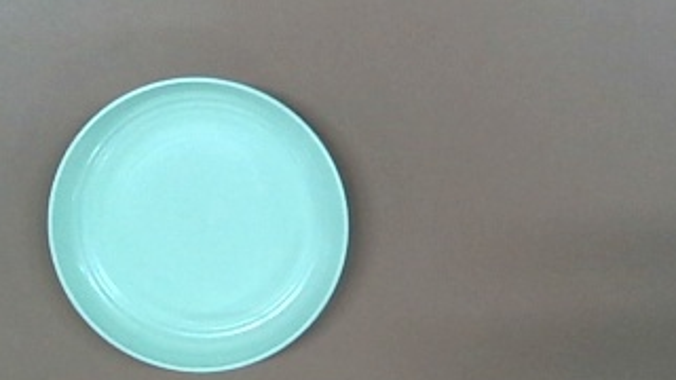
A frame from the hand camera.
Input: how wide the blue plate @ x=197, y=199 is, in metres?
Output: 0.198
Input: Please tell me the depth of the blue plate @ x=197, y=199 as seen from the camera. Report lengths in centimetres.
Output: 56.0
